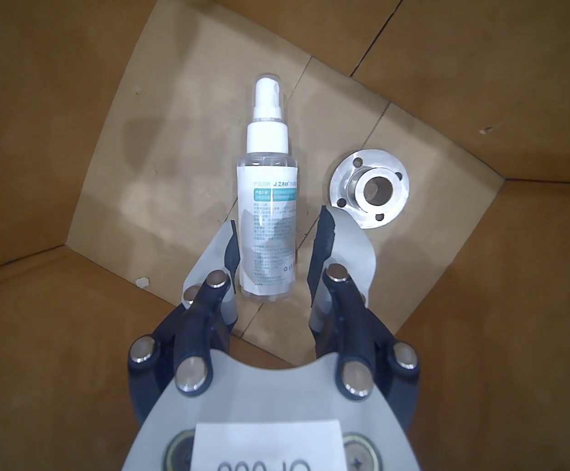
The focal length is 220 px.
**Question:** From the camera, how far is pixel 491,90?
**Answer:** approx. 9.2 cm

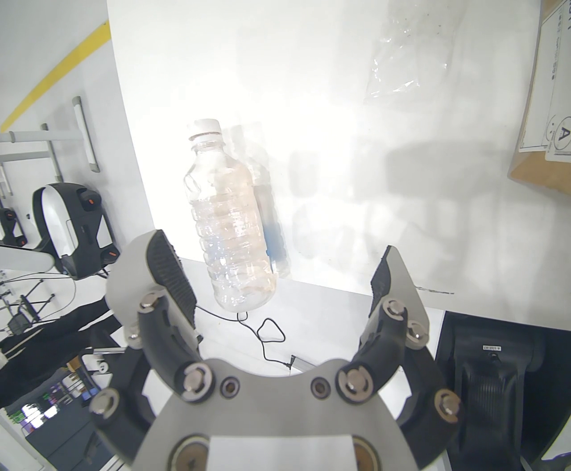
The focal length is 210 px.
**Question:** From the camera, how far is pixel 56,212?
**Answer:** approx. 131.2 cm

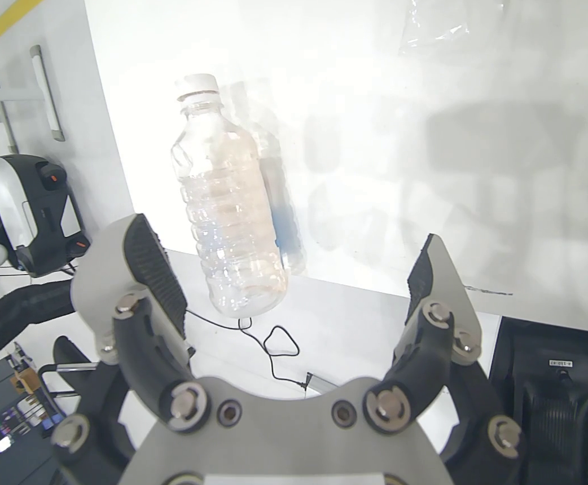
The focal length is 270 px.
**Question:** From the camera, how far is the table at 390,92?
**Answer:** approx. 16.3 cm

